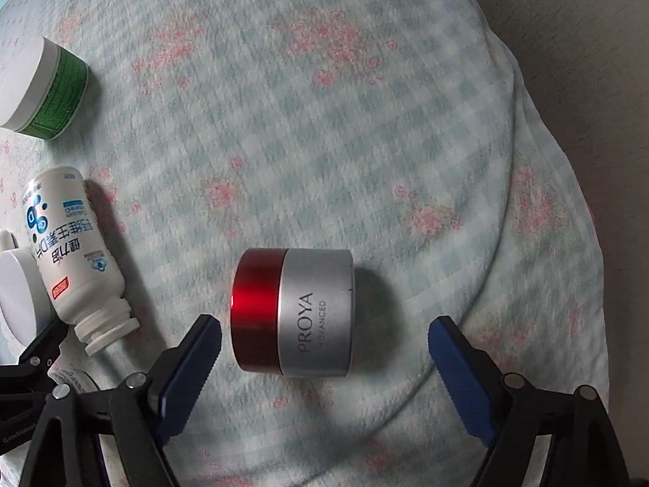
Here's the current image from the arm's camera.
**Which side of the white bottle at <82, 278>, right or left from the camera's view, can a gripper come in from sideways with no risk of bumping the red-capped jar at <291, 310>?
A. left
B. right**
A

**As a shutter curtain closes across the frame starting from the left, which is hidden last, the white bottle at <82, 278> or the red-capped jar at <291, 310>?
A. the red-capped jar
B. the white bottle**
A

